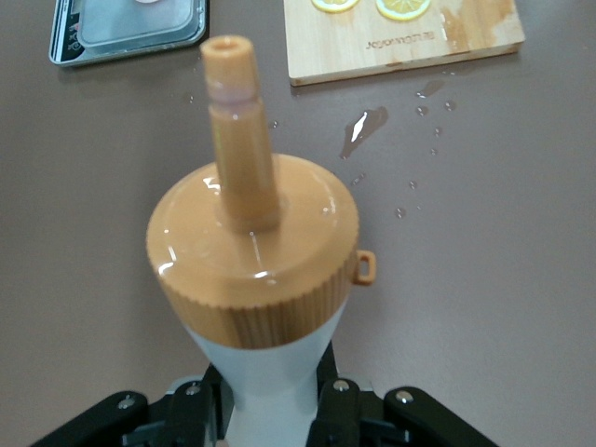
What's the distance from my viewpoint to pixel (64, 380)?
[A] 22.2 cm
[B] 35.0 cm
B

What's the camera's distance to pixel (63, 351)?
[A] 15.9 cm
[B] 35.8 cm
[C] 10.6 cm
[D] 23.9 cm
B

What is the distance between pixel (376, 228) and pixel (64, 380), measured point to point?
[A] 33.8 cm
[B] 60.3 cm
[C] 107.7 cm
A

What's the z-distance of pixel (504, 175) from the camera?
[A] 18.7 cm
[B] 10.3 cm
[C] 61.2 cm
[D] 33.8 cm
D

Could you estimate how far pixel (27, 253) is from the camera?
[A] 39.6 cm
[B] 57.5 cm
A

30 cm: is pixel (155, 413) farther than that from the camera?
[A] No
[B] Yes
A

